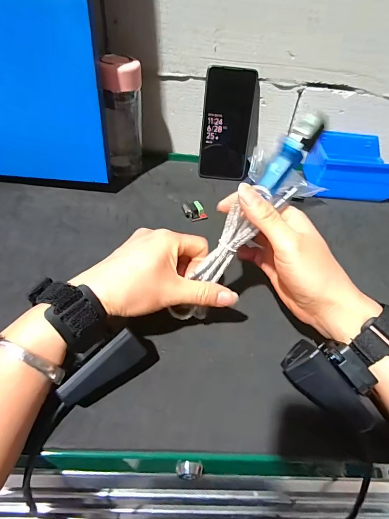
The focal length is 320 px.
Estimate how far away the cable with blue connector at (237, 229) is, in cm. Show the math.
Endpoints: (322, 114), (173, 316)
Real size ≈ 22.1 cm
Apparent size = √((322 − 173)² + (316 − 114)²) = 251 px
Distance = focal length × real size / apparent size = 320 × 22.1 / 251 = 28.2 cm
